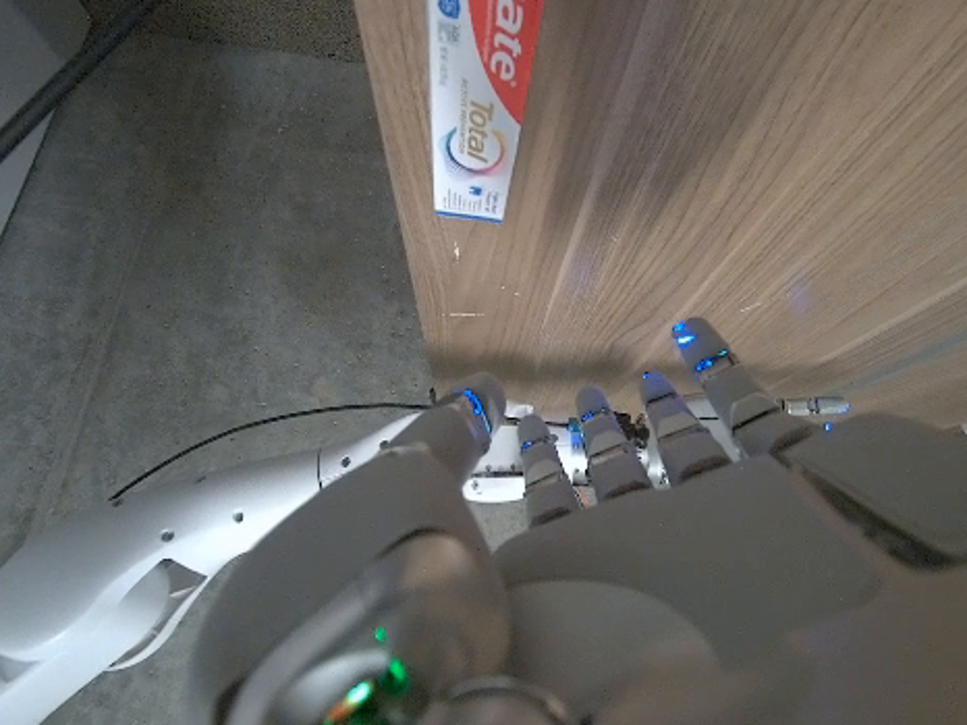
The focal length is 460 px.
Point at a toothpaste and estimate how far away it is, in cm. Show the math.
Pixel: (480, 96)
Edges: (430, 101), (523, 101)
Size in the image = 523 - 430 = 93 px
Real size ≈ 3.5 cm
Distance from the camera = focal length · real size / size in the image = 460 · 3.5 / 93 = 17.3 cm
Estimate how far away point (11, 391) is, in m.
0.793
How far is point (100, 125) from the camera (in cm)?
95.6
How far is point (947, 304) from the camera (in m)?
0.350
